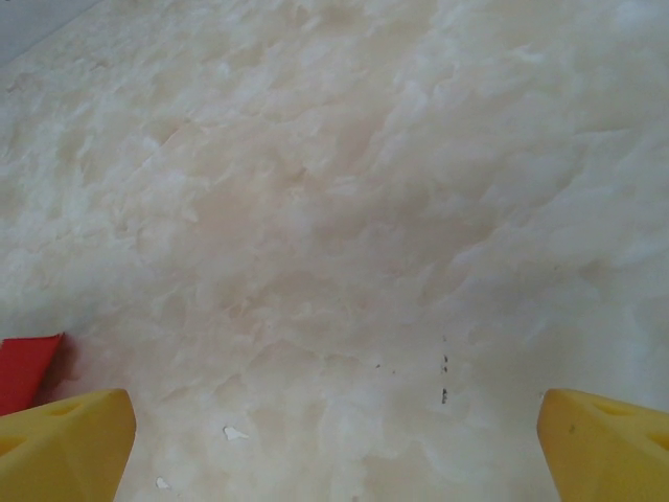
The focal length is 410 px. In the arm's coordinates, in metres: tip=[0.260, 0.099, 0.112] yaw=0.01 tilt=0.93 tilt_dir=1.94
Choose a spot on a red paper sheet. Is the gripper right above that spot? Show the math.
Red paper sheet: pixel (23, 368)
Where the gripper would land: (436, 418)
Offset right in the picture ≈ -0.270 m
Offset up in the picture ≈ 0.034 m
Picture right, in the arm's axes = (cos(yaw), sin(yaw)) = (cos(0.01), sin(0.01)) = (1.000, 0.010)
Picture up, in the arm's axes = (-sin(yaw), cos(yaw)) = (-0.010, 1.000)
Move = offset right × picture right + offset up × picture up = -0.270 × (1.000, 0.010) + 0.034 × (-0.010, 1.000) = (-0.270, 0.031) m
New position = tip + move = (0.260, 0.099) + (-0.270, 0.031) = (-0.010, 0.130) m
Length of the move = √((-0.270)² + 0.031²) = 0.272 m
Lined up (within 0.02 m)? 0.272 ≥ 0.02, so no
